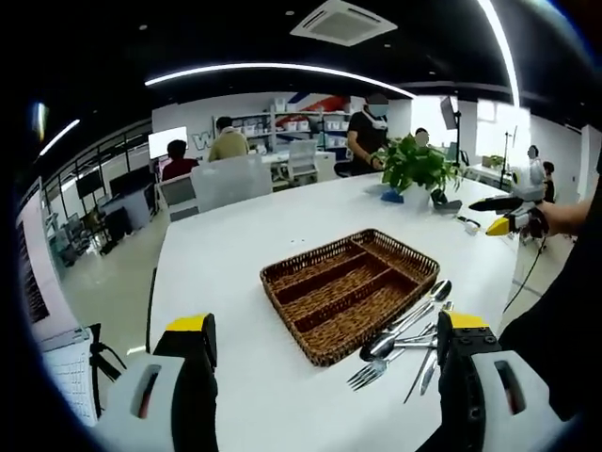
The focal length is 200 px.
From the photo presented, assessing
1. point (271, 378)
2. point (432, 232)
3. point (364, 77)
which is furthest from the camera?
point (364, 77)

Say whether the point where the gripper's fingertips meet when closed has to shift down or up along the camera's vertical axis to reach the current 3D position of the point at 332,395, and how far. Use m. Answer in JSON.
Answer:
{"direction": "down", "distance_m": 0.189}

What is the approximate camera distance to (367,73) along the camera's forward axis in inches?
139.52

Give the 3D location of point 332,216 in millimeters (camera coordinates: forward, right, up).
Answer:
(782, 53, 63)

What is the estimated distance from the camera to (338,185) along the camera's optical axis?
1200 millimetres

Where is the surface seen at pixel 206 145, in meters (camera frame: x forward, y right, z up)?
(3.631, -2.532, 1.943)

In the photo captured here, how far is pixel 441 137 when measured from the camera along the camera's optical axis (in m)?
3.863

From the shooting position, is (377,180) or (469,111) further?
(469,111)

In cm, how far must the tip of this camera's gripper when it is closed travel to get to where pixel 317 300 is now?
28.6

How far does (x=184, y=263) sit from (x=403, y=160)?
904 mm

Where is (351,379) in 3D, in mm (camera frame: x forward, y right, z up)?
(241, 50, -226)

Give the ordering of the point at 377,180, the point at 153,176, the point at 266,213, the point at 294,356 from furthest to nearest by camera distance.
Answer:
the point at 153,176, the point at 377,180, the point at 266,213, the point at 294,356

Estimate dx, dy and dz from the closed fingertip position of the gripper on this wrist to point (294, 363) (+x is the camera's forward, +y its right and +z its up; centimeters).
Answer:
(14.5, -3.7, -16.3)

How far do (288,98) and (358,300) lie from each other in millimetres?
5112

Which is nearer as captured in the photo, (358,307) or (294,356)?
(294,356)

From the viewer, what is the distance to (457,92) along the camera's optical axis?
311.3 cm

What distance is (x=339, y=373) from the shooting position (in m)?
0.253

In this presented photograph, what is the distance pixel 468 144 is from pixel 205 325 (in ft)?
18.128

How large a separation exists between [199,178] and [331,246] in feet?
3.002

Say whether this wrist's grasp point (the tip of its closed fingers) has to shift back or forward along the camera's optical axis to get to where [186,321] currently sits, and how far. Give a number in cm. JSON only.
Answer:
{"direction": "back", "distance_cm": 3.8}

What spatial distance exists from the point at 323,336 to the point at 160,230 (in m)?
3.457

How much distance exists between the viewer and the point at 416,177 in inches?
29.52

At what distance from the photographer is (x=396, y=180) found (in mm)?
810

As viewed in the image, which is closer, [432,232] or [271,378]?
[271,378]

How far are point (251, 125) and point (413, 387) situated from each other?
4916 mm

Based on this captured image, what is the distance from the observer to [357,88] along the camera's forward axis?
4.397 meters

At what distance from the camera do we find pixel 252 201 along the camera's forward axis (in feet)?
3.333
